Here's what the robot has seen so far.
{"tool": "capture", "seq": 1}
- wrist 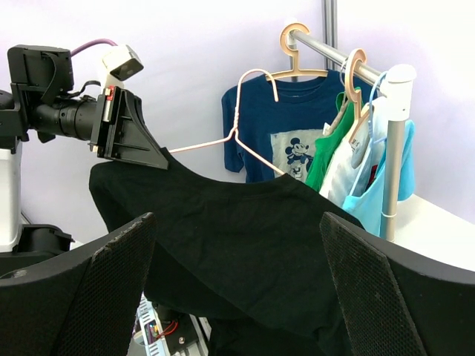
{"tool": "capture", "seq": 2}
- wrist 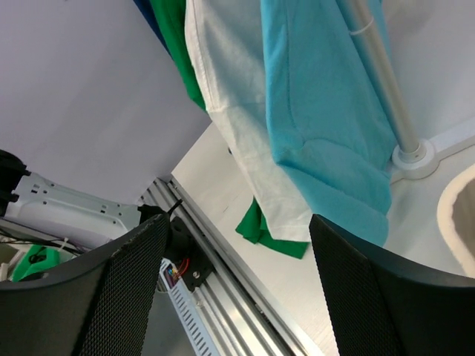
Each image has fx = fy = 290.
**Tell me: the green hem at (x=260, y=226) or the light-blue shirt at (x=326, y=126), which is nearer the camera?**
The light-blue shirt is the nearer one.

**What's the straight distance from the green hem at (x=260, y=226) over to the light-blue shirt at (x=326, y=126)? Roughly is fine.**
They're about 12 in apart.

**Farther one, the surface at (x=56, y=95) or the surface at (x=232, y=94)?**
The surface at (x=56, y=95) is the farther one.

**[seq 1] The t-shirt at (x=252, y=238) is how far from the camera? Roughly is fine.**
I'd estimate 16 in.

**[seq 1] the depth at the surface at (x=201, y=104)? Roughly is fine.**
Roughly 34 in from the viewpoint.

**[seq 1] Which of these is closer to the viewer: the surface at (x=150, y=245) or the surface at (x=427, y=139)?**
I'd say the surface at (x=150, y=245).

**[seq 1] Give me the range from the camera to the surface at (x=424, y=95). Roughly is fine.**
29 in.

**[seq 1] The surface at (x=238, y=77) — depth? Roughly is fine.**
The camera is 34 in from the surface at (x=238, y=77).

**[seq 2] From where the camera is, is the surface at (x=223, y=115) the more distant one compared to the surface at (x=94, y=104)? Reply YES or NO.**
NO

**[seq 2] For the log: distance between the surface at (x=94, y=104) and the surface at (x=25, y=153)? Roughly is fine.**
Approximately 8 in.

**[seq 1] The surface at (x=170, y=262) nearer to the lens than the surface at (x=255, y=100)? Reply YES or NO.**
YES

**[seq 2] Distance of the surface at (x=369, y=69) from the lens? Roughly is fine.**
The camera is 12 in from the surface at (x=369, y=69).

